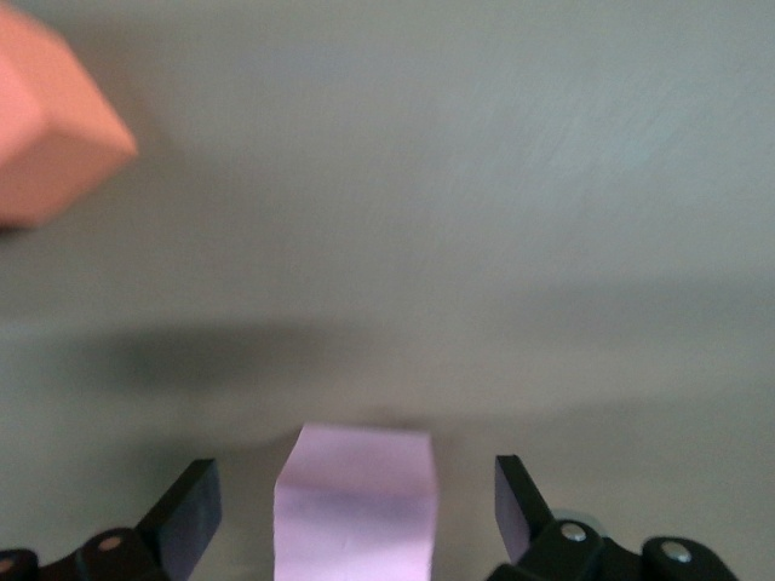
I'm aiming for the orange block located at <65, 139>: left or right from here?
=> Left.
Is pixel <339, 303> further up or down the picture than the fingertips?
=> Up.
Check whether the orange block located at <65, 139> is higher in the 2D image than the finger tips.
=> Yes.
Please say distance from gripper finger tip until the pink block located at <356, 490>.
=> 1.0 cm.
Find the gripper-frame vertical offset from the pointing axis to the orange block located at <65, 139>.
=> Up 11.7 cm.
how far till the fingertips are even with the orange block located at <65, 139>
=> 3.4 cm.
